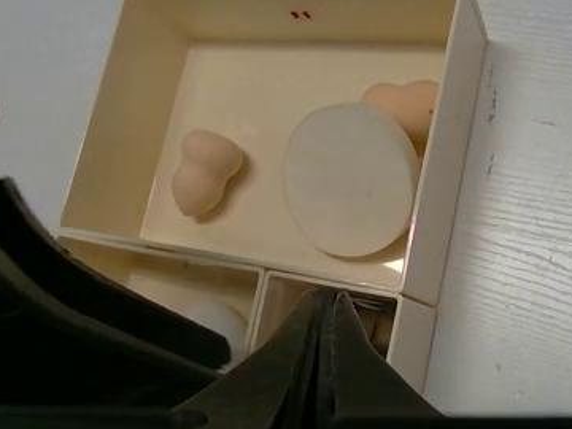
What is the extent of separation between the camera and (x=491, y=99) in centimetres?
35.5

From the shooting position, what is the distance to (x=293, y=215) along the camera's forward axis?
0.375 m

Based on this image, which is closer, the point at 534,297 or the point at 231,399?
the point at 231,399

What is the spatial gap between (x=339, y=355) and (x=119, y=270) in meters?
0.352

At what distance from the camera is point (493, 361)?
320mm

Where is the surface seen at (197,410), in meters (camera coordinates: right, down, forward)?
(-0.011, 0.024, 0.078)

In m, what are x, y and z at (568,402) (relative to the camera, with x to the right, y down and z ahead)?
(0.143, 0.096, 0.299)

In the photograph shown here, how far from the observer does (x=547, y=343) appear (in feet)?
1.017

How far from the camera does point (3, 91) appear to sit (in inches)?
21.99

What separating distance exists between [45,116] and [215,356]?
334 millimetres

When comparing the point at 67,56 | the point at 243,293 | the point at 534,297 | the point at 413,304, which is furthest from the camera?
the point at 67,56

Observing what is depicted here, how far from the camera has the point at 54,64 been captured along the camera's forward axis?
53.7 centimetres

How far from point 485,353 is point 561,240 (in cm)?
7.3

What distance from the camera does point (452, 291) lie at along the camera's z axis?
340mm

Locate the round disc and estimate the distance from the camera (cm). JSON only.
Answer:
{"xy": [350, 180], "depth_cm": 34.7}

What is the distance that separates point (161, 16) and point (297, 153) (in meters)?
0.151

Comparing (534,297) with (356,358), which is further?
(534,297)

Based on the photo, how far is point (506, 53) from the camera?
35.7 cm
